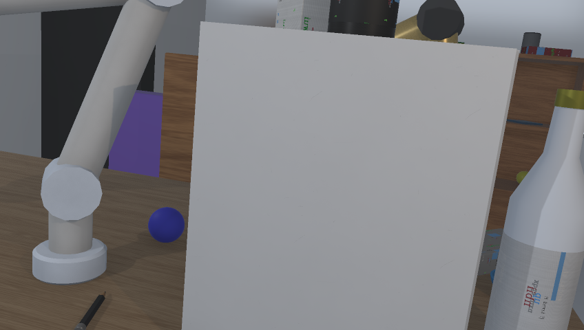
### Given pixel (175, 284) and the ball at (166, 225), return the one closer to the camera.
Pixel (175, 284).

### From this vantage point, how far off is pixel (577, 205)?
458 mm.

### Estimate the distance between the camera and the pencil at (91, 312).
538 mm.

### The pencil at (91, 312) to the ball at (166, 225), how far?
229 mm.

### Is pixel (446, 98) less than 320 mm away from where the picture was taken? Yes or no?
No.

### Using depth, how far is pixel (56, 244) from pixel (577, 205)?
589 mm.

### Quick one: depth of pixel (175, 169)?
1877 mm.

